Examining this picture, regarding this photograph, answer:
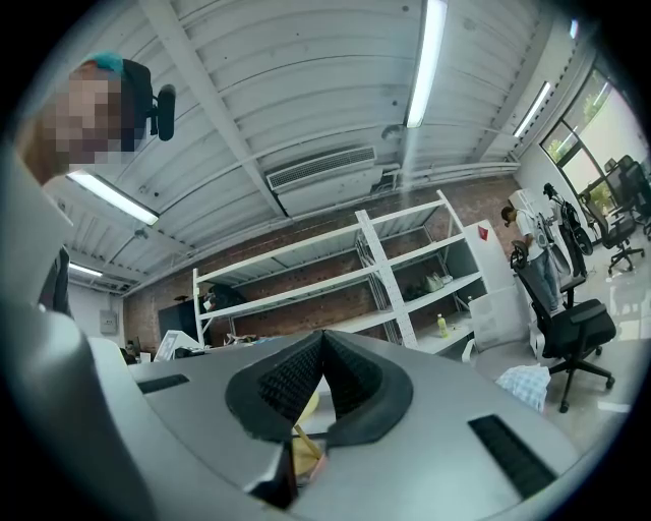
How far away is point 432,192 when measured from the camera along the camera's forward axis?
2262mm

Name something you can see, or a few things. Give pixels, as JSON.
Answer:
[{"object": "checked cloth", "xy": [528, 384]}]

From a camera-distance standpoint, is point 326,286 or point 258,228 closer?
point 326,286

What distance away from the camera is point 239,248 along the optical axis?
2.37 metres

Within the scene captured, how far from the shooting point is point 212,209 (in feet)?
6.42

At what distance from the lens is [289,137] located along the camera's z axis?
55.40 inches

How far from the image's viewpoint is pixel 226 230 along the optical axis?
2520 mm

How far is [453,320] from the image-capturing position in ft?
4.70

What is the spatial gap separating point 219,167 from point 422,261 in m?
2.82

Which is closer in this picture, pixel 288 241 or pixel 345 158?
pixel 345 158

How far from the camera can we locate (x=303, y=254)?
1803mm

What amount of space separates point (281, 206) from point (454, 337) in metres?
2.60

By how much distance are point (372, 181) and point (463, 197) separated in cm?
189.7

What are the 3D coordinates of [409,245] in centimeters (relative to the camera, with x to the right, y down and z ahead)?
(119.3, -15.9, 202.3)

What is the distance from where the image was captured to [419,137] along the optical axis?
1.70 metres

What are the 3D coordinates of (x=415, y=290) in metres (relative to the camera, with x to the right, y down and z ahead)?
(0.935, 0.350, 1.446)

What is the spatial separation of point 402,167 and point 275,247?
7.496 ft

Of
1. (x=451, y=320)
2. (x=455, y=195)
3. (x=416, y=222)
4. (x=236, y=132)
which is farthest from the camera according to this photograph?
(x=455, y=195)
